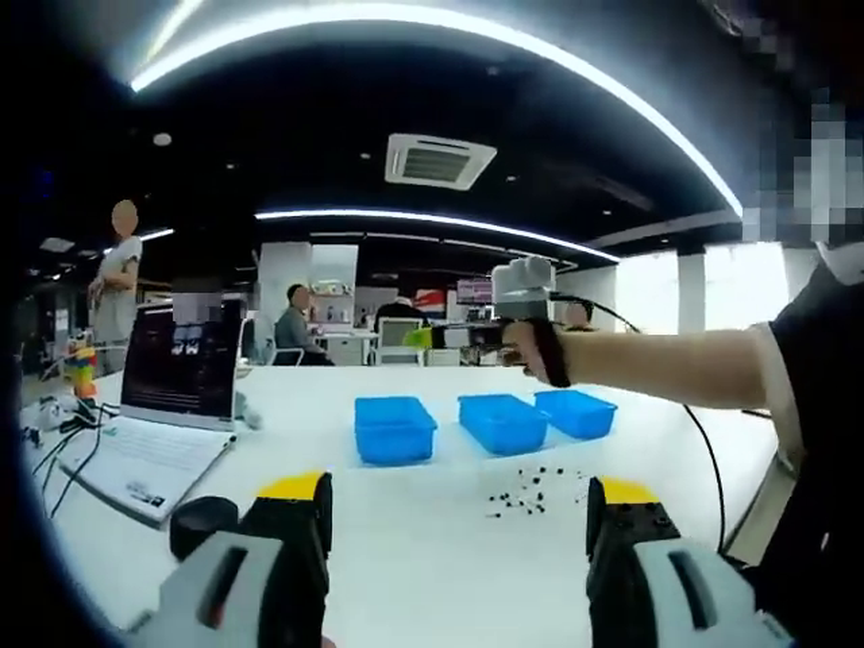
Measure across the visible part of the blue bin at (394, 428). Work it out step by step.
Actual size ≈ 11.3 cm
Edge pixels: (355, 431), (434, 431)
Apparent size = 434 - 355 = 79 px
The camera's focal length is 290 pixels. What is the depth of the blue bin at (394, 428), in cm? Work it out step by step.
Depth = focal length × actual size / apparent size = 290 × 11.3 / 79 = 41.5 cm
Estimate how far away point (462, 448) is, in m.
0.442
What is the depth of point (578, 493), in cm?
30.1
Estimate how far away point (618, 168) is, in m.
2.034
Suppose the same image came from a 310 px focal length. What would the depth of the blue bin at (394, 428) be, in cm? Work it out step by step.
Depth = focal length × actual size / apparent size = 310 × 11.3 / 79 = 44.3 cm
